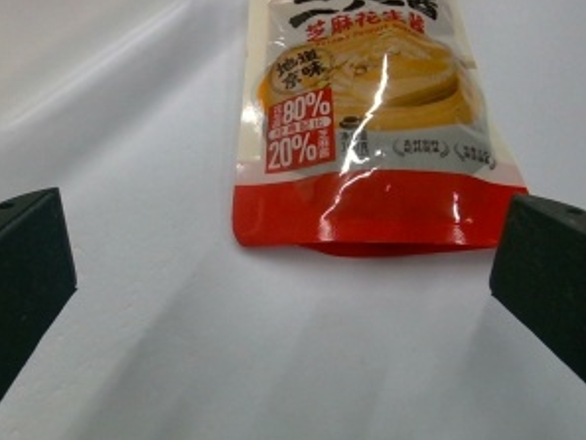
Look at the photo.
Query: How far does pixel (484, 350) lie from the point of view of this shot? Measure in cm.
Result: 12.0 centimeters.
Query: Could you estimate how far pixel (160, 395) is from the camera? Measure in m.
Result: 0.110 meters.
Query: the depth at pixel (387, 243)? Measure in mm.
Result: 126 millimeters.
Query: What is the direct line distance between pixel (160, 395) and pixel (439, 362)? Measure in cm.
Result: 7.4 centimeters.
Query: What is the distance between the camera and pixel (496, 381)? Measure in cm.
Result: 11.6 centimeters.
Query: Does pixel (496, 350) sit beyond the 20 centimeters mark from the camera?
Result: No.
